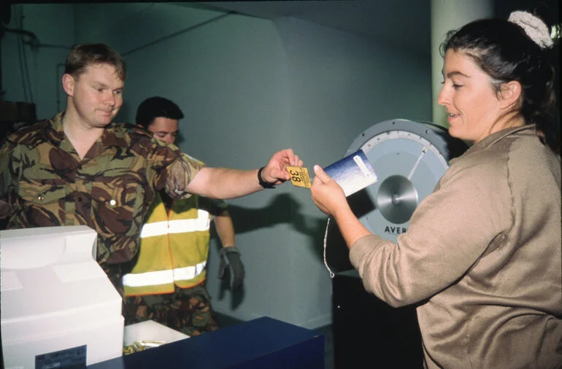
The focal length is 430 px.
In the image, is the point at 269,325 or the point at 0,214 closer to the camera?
the point at 269,325

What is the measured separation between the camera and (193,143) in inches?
157

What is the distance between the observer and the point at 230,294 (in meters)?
3.71

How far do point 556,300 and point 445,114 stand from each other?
1.23 meters

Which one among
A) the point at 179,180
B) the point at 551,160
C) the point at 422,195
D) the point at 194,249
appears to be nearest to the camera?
the point at 551,160

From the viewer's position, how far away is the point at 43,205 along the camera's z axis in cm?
162

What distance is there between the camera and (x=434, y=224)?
866 mm

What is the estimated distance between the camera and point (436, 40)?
1984 mm

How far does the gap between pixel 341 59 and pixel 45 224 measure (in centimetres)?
274

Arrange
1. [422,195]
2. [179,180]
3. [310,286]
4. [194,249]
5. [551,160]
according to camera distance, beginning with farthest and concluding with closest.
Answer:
1. [310,286]
2. [194,249]
3. [179,180]
4. [422,195]
5. [551,160]

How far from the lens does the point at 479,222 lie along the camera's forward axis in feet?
2.78

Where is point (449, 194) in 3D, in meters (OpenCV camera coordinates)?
(0.35, 0.02, 0.88)

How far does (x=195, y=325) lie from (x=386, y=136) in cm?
140

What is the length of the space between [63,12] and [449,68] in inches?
233

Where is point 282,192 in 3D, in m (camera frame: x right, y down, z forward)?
(0.01, 0.06, 3.31)

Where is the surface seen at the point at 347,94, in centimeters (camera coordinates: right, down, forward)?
(57, -78, 368)

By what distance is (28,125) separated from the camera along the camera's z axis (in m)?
1.76

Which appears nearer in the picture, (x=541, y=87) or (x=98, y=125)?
(x=541, y=87)

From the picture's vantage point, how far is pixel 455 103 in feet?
3.36

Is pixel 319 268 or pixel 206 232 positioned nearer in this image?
pixel 206 232

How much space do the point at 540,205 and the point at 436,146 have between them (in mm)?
579

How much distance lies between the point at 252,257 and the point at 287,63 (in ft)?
5.16

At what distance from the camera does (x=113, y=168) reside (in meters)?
1.74
